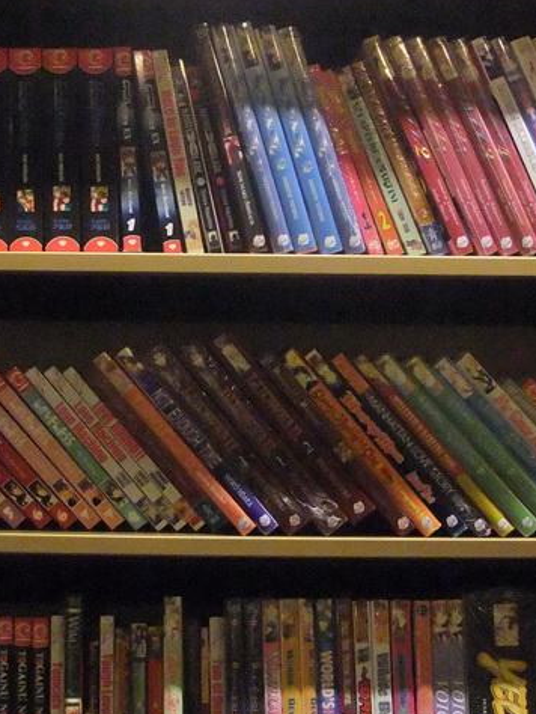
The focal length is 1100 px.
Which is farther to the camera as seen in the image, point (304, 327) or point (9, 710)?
point (304, 327)

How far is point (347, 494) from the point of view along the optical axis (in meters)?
1.28

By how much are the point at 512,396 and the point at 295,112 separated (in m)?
0.42

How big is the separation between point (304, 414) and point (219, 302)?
0.73 feet

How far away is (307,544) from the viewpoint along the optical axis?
1.22 metres

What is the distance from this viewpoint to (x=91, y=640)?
1.30m

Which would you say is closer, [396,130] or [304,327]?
[396,130]

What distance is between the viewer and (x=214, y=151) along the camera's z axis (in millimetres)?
1273

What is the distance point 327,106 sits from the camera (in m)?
1.29

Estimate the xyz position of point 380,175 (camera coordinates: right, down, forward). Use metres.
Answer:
(0.13, -0.21, 1.28)

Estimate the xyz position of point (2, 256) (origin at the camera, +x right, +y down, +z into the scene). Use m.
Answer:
(-0.29, -0.11, 1.19)

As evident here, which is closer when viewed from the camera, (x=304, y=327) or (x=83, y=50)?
(x=83, y=50)

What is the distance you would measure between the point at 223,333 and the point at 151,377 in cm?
20

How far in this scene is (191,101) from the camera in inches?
50.5

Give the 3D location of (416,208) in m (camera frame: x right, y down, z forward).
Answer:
(0.17, -0.17, 1.28)

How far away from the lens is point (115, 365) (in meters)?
1.27

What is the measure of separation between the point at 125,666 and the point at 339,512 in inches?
12.1

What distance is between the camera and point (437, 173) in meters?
1.28

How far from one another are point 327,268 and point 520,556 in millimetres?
387

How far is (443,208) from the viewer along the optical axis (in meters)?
1.27

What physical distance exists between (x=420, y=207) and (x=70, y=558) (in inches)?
23.7
